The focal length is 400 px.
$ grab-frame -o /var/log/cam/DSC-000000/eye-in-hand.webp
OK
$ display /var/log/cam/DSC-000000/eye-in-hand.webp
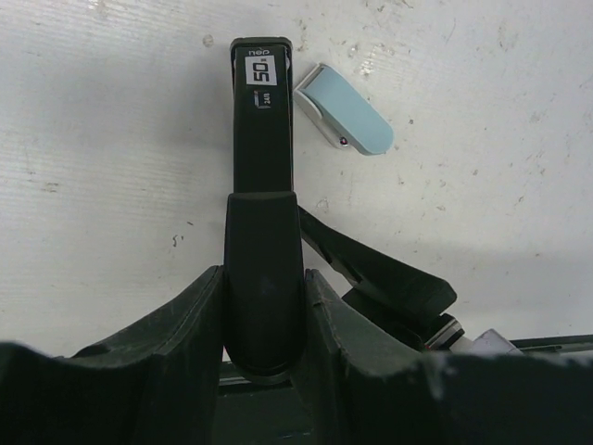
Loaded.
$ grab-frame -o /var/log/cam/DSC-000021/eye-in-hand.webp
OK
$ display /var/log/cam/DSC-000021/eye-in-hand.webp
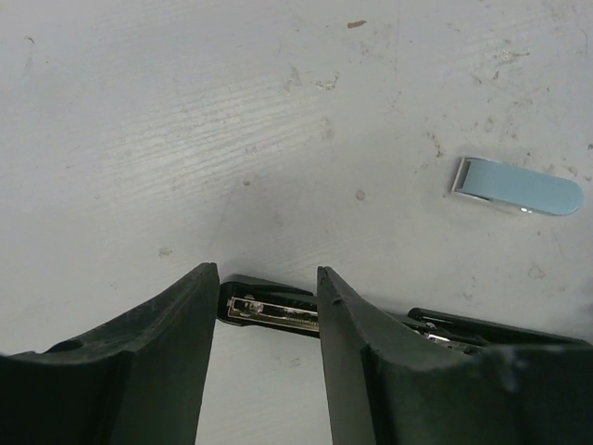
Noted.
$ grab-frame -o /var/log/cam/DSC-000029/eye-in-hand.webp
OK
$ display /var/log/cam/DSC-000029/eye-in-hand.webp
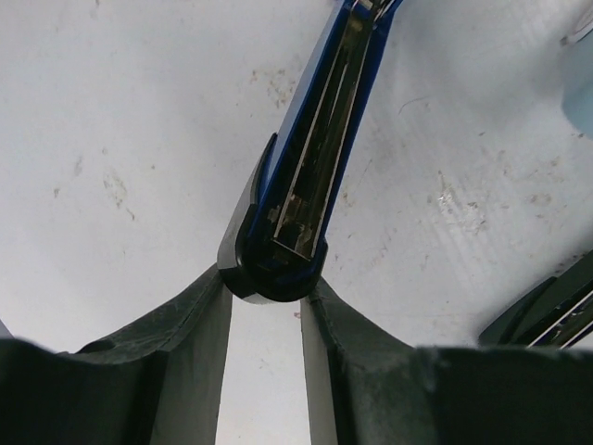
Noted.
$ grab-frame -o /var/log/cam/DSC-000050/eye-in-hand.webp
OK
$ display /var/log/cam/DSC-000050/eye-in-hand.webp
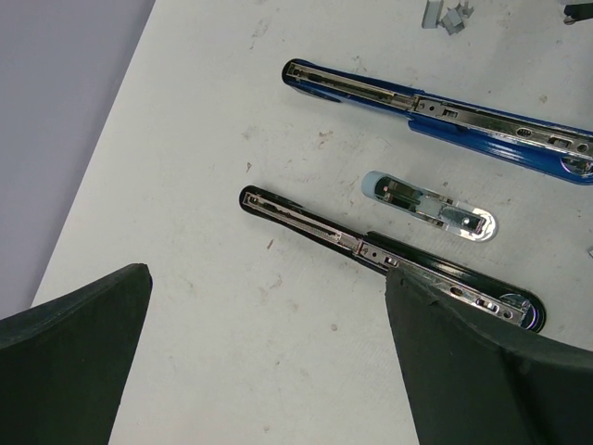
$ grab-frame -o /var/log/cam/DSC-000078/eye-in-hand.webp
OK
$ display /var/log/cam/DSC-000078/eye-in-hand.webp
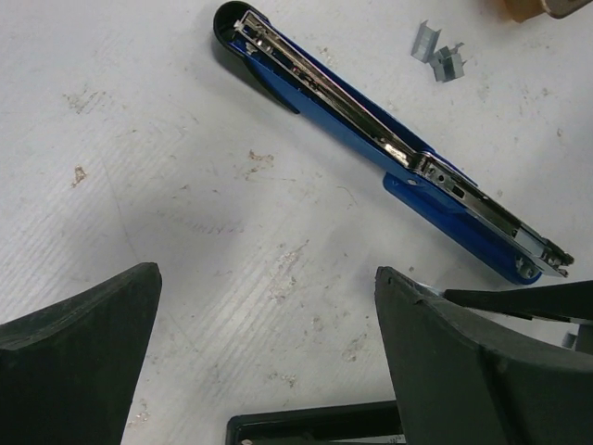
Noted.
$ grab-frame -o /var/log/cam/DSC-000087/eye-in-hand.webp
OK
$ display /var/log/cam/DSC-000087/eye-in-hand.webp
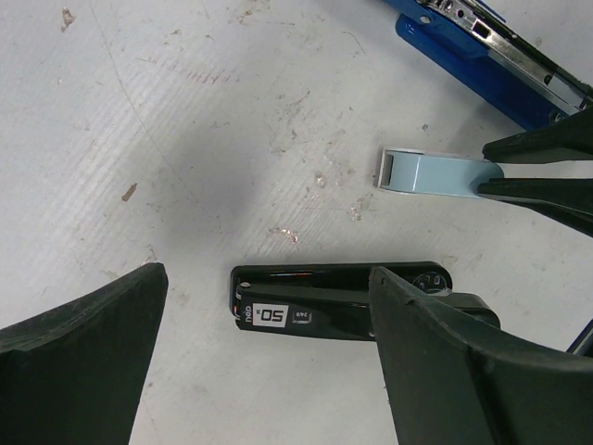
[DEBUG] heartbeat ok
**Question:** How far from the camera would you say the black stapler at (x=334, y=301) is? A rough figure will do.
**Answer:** 219 millimeters

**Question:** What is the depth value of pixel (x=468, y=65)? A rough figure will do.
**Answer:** 247 millimeters

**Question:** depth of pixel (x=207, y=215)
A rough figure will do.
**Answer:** 238 millimeters

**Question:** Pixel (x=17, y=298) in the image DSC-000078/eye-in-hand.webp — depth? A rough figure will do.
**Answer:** 192 millimeters

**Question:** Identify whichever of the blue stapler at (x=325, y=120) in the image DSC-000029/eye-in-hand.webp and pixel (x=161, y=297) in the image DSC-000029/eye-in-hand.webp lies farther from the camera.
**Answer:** pixel (x=161, y=297) in the image DSC-000029/eye-in-hand.webp

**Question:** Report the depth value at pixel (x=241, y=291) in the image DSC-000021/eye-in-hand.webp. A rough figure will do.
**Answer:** 254 millimeters

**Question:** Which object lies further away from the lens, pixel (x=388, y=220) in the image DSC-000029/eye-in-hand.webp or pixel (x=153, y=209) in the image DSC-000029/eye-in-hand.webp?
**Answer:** pixel (x=153, y=209) in the image DSC-000029/eye-in-hand.webp

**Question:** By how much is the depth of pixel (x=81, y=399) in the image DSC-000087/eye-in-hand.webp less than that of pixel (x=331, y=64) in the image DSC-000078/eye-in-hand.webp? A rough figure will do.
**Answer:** 166 millimeters

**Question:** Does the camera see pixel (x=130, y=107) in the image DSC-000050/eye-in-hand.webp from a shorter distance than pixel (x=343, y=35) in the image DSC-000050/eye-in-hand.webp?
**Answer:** no

